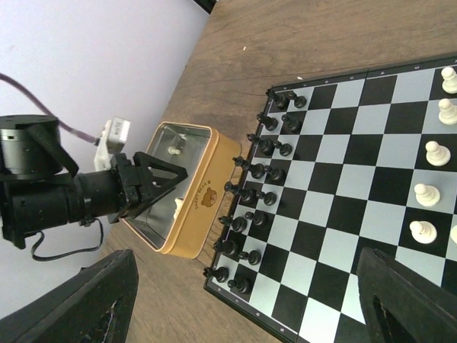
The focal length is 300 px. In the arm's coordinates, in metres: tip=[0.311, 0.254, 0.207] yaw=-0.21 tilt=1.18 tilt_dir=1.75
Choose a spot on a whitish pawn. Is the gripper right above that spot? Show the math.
Whitish pawn: pixel (454, 83)
Where the gripper would land: (418, 314)
Error right in the picture ≈ 0.078 m
Error up in the picture ≈ 0.159 m
Picture right, in the arm's axes = (cos(yaw), sin(yaw)) = (cos(-0.21), sin(-0.21)) = (0.978, -0.208)
Picture up, in the arm's axes = (-sin(yaw), cos(yaw)) = (0.208, 0.978)
Move = error right * picture right + error up * picture up = 0.078 * (0.978, -0.208) + 0.159 * (0.208, 0.978) = (0.109, 0.139) m
New position = tip + move = (0.311, 0.254) + (0.109, 0.139) = (0.420, 0.393) m
Length of the move = sqrt(0.109^2 + 0.139^2) = 0.177 m
Lined up (within 0.02 m)? 0.177 >= 0.02, so no
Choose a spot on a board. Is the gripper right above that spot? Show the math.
Board: pixel (354, 167)
Where the gripper would land: (418, 314)
Error right in the picture ≈ -0.019 m
Error up in the picture ≈ 0.125 m
Picture right, in the arm's axes = (cos(yaw), sin(yaw)) = (cos(-0.21), sin(-0.21)) = (0.978, -0.208)
Picture up, in the arm's axes = (-sin(yaw), cos(yaw)) = (0.208, 0.978)
Move = error right * picture right + error up * picture up = -0.019 * (0.978, -0.208) + 0.125 * (0.208, 0.978) = (0.007, 0.126) m
New position = tip + move = (0.311, 0.254) + (0.007, 0.126) = (0.318, 0.380) m
Length of the move = sqrt(0.007^2 + 0.126^2) = 0.126 m
Lined up (within 0.02 m)? 0.126 >= 0.02, so no
